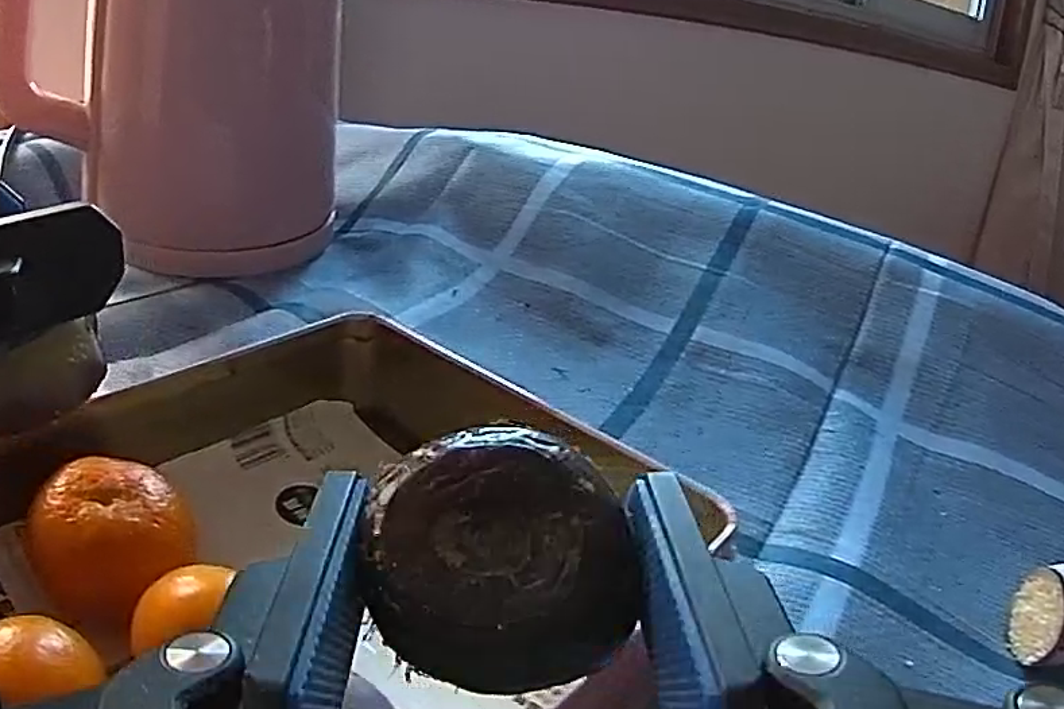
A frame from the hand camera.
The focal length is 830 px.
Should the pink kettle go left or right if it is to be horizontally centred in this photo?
right

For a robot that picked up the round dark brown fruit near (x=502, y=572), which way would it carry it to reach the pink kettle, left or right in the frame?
left

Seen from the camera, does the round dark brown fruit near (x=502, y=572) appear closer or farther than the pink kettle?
closer

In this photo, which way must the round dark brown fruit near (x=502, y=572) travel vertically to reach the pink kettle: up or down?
up

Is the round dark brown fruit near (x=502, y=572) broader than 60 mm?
no

